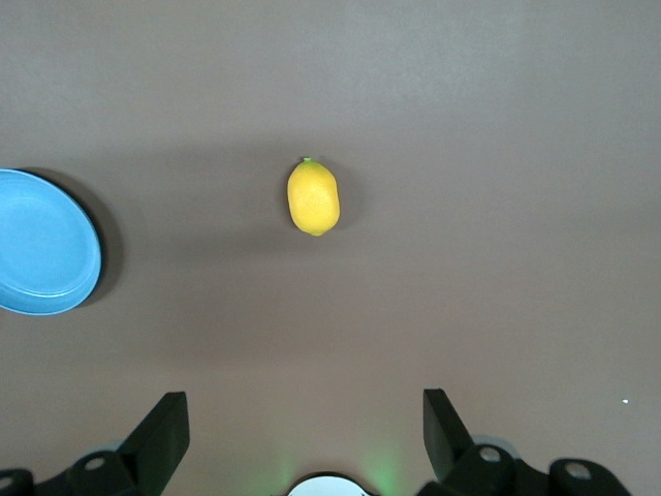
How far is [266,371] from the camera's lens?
60.2cm

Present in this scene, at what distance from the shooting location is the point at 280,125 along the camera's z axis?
47.8cm

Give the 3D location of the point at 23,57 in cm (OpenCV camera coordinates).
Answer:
(-35.3, -21.9, 45.3)

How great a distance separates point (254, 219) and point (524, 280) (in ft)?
1.230

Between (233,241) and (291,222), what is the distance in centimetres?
8.2

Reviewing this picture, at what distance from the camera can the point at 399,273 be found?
0.545 m

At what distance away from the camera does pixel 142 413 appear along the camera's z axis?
24.88 inches

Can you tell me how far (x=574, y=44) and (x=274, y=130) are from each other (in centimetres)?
35.6

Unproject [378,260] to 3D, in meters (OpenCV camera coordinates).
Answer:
(0.061, 0.015, 0.539)

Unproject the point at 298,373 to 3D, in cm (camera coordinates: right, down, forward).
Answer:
(-5.1, 18.7, 60.3)

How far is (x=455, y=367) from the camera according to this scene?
59.9cm

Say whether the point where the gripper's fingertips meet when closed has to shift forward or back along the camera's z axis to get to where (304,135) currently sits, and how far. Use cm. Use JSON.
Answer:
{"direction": "forward", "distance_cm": 31.9}

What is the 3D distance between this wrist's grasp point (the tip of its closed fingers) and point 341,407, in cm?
50.0

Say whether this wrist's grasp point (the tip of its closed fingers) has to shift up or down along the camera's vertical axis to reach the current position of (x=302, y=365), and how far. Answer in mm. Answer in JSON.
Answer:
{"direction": "down", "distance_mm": 113}

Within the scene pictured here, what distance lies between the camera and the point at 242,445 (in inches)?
25.77

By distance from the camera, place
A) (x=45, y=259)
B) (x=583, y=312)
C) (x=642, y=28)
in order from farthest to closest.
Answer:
1. (x=583, y=312)
2. (x=45, y=259)
3. (x=642, y=28)

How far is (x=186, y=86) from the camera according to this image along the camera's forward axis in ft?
1.518

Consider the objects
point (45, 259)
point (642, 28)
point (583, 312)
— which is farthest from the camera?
point (583, 312)

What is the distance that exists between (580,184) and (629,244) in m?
0.116

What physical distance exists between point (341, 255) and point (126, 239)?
0.287 m

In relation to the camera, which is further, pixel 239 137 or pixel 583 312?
pixel 583 312

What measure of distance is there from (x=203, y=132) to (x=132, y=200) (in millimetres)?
132

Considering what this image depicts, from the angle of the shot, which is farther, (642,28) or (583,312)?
(583,312)

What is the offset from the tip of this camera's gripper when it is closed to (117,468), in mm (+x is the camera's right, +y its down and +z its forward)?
(-44, -4, -63)

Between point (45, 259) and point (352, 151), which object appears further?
point (45, 259)

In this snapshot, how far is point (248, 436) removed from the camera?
2.124 feet

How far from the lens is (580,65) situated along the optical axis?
1.487 feet
